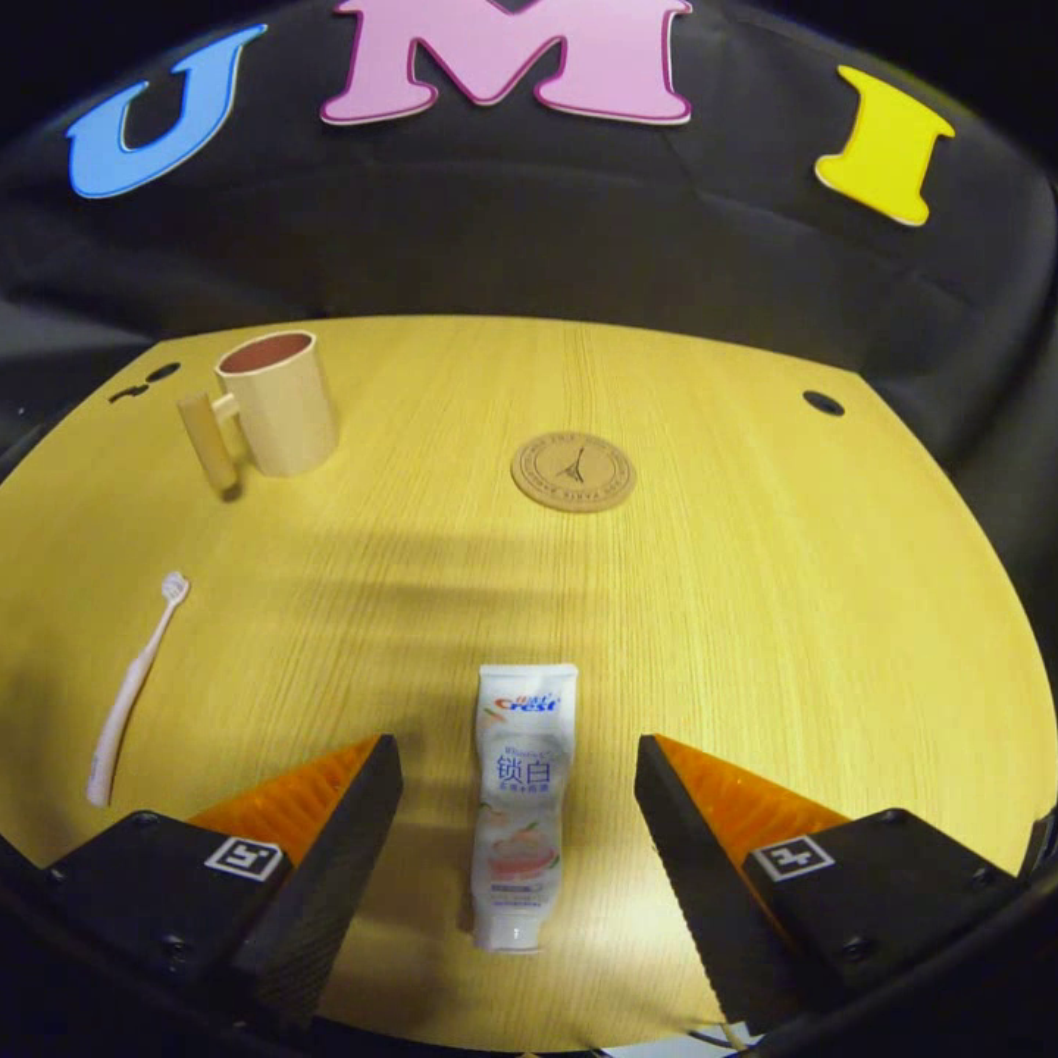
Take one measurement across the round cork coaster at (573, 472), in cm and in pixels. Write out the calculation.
Physical size ≈ 9.9 cm
Edge pixels: (510, 472), (635, 472)
Apparent size = 635 - 510 = 125 px
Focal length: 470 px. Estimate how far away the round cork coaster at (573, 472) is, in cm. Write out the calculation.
Depth = focal length · physical size / apparent size = 470 · 9.9 / 125 = 37.2 cm
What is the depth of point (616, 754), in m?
0.21
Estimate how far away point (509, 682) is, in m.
0.22
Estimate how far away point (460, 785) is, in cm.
19.7
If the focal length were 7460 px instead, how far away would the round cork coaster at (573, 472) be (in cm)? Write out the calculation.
Depth = focal length · physical size / apparent size = 7460 · 9.9 / 125 = 590.8 cm
